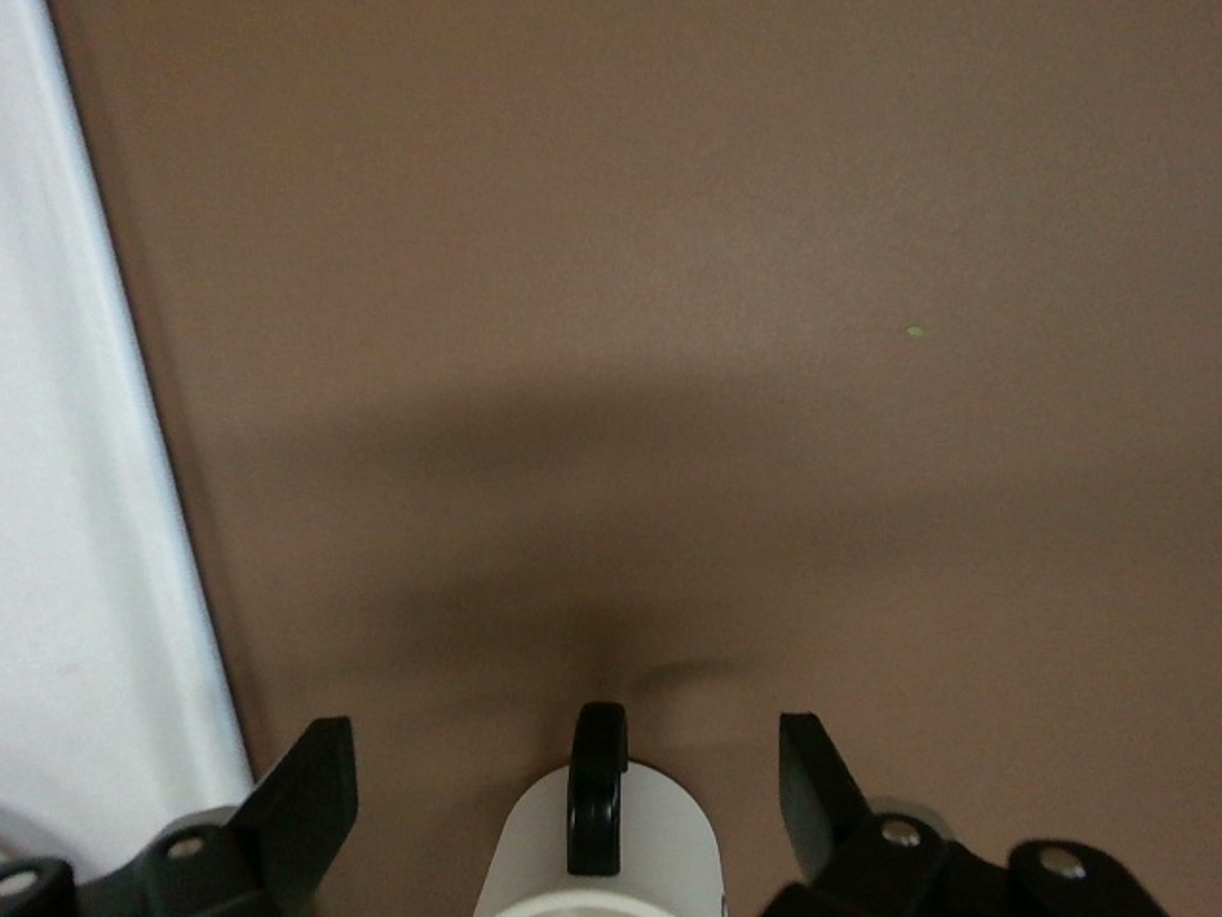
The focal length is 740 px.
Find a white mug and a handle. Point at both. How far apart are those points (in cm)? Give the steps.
White mug: pixel (608, 860), depth ≈ 23.2 cm
Handle: pixel (596, 784), depth ≈ 23.7 cm
Difference across the image ≈ 2.2 cm
Depth difference = 23.7 − 23.2 = 0.5 cm
Distance = √(difference across the image² + depth difference²) = √(2.2² + 0.5²) = 2.3 cm
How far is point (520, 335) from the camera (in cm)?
27.9
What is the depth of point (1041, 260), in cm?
26.2
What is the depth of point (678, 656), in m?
0.291
